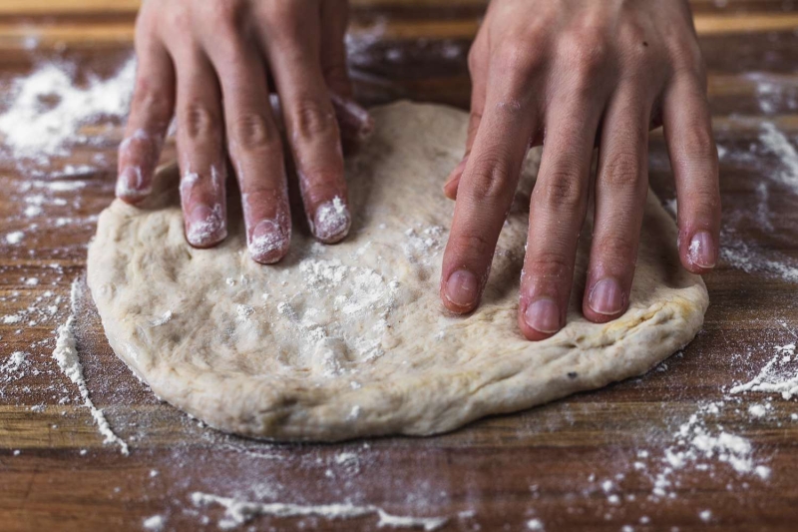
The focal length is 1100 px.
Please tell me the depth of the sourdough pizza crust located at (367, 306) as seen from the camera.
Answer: Its depth is about 42.4 cm.
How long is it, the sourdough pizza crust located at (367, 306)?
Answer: Roughly 23.0 cm at its longest.
